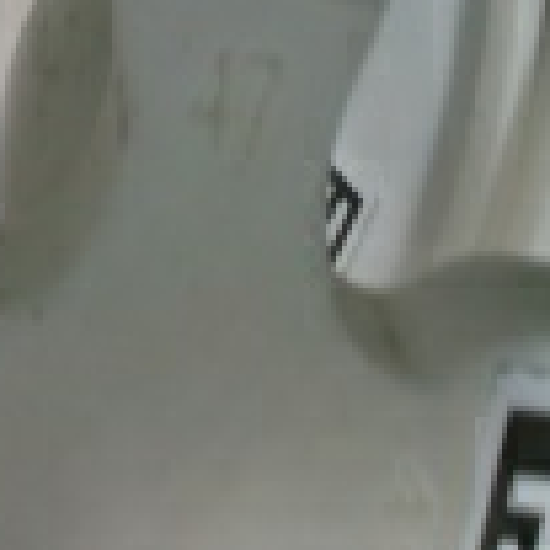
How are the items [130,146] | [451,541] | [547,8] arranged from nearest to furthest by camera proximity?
[130,146] < [451,541] < [547,8]

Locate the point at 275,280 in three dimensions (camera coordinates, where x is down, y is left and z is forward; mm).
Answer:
(0, 0, 86)

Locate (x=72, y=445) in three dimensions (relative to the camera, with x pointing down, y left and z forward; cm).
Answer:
(1.0, 2.0, 8.4)

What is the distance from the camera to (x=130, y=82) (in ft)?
0.250

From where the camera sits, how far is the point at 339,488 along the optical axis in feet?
0.310

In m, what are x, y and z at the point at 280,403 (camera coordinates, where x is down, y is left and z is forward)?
(0.008, -0.001, 0.090)

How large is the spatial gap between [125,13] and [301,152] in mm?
19

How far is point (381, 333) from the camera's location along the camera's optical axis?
96 mm

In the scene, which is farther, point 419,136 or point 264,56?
point 419,136

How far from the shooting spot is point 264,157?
82 mm

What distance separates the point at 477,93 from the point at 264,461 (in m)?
0.132

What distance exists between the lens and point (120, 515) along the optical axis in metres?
0.088

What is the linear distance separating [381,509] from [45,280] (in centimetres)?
4.0

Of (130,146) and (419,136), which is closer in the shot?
(130,146)

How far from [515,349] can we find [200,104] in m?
0.040

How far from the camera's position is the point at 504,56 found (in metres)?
0.202

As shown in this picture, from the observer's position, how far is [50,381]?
0.269ft

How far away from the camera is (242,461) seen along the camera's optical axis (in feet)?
0.296

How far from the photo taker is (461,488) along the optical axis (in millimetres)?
99

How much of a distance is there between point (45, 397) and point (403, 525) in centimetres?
4.1

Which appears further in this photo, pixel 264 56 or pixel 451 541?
pixel 451 541

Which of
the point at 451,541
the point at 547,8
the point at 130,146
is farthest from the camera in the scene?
the point at 547,8
